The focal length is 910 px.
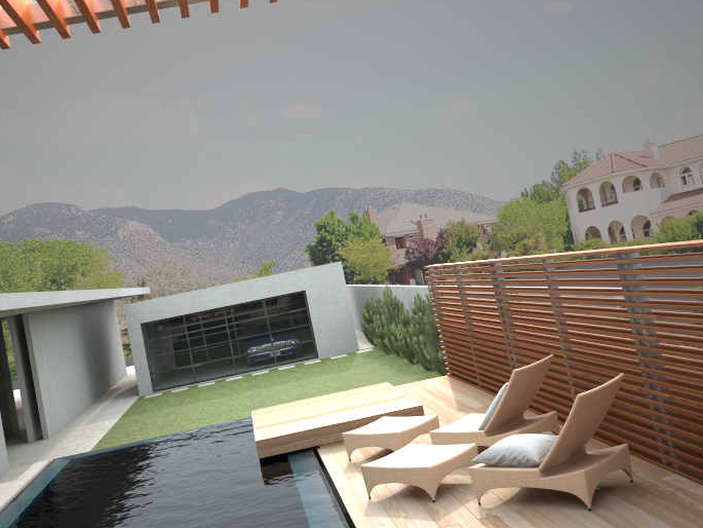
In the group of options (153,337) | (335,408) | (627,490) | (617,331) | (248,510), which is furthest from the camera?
(153,337)

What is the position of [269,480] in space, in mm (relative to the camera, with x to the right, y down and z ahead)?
(-865, 2244, 9643)

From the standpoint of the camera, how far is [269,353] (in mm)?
28050

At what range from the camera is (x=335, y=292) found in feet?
92.5

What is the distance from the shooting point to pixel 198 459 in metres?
11.5

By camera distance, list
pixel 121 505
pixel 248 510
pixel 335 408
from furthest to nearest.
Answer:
pixel 335 408, pixel 121 505, pixel 248 510

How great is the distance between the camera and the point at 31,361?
2122 centimetres

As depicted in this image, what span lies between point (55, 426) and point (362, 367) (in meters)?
7.75

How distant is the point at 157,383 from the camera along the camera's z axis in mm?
27585

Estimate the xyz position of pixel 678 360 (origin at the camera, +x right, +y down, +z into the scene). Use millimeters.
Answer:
(2395, 693, 6899)

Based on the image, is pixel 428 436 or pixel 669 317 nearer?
pixel 669 317

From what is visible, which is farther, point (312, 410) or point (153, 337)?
point (153, 337)

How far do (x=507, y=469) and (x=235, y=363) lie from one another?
21.4 meters

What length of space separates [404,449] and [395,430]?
934 mm

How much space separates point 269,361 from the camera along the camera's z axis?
28043 millimetres

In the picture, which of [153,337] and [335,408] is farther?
[153,337]

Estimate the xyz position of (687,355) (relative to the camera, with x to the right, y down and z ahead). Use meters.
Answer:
(2.34, 0.63, 6.58)

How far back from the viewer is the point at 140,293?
3293 cm

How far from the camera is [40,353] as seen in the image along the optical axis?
21.9 meters

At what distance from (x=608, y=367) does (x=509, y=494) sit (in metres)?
1.54

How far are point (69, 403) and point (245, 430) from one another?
504 inches

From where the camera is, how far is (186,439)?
43.7 ft

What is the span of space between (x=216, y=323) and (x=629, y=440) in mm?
20875
